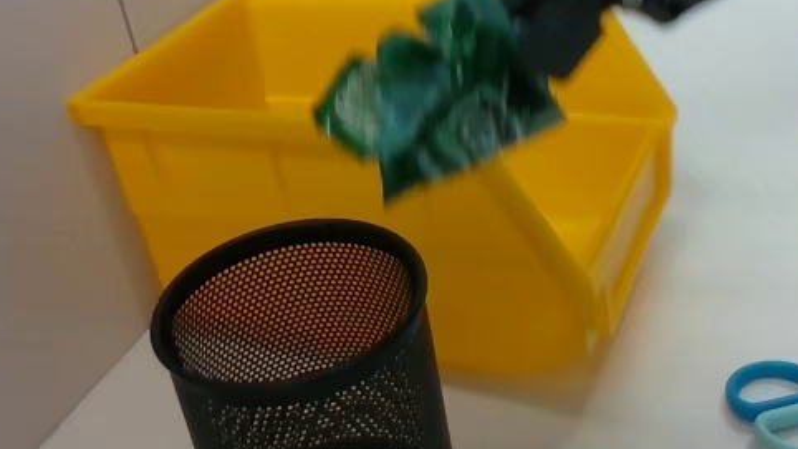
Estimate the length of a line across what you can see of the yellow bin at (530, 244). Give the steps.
Physical size ≈ 25.1 cm
Edges: (70, 111), (658, 216)
Size in the image = √((658 - 70)² + (216 - 111)²) = 597 px
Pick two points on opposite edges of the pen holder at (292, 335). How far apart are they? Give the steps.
Physical size ≈ 7.3 cm
Edges: (188, 424), (438, 385)
Size in the image = √((438 - 188)² + (424 - 385)²) = 253 px
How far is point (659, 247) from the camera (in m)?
0.46
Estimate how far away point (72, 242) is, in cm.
42.3
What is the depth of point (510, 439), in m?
0.37
